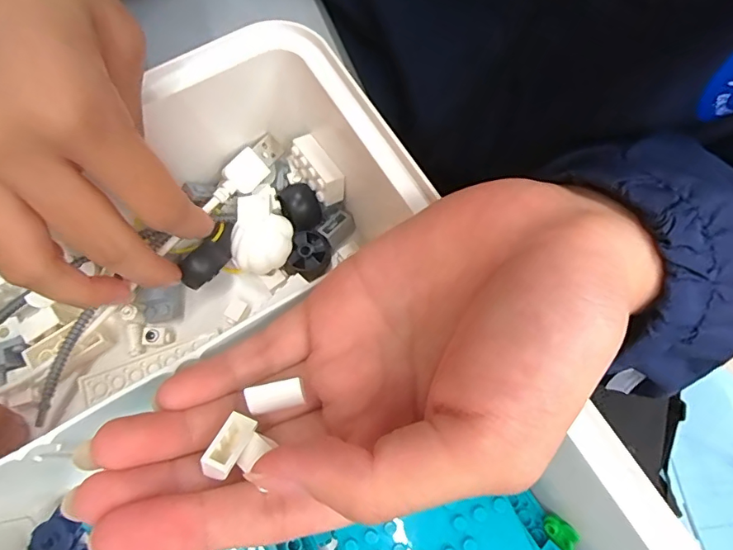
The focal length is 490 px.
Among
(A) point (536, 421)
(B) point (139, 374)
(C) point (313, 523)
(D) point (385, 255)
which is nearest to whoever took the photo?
(A) point (536, 421)

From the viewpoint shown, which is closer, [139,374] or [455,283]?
[455,283]

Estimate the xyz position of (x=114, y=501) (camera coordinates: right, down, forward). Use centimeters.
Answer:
(-6.1, 5.5, 11.8)

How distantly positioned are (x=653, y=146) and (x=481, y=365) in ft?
0.332

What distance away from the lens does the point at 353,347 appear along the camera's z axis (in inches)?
5.81

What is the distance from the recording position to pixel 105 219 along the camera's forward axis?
0.535ft

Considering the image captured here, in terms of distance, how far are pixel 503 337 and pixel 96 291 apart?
155 millimetres

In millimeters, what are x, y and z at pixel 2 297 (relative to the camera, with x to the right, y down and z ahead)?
(-164, 10, 222)

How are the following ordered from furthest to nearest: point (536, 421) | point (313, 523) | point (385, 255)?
point (385, 255), point (313, 523), point (536, 421)

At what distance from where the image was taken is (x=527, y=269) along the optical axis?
0.120 meters

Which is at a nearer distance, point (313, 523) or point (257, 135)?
point (313, 523)

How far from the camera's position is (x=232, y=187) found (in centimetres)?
22.6

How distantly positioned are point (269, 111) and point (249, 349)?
0.121 m

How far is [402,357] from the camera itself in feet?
0.476

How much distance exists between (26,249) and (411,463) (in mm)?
139

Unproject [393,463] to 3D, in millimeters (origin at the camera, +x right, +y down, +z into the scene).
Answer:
(6, 41, 108)

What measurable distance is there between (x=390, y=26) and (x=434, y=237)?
0.583ft

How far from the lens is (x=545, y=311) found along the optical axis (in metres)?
0.111

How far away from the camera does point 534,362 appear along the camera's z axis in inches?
4.22

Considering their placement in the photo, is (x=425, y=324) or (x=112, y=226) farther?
(x=112, y=226)

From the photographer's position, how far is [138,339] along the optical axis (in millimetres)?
221

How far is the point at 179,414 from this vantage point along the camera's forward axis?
14.0 cm

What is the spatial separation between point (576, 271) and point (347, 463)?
68mm
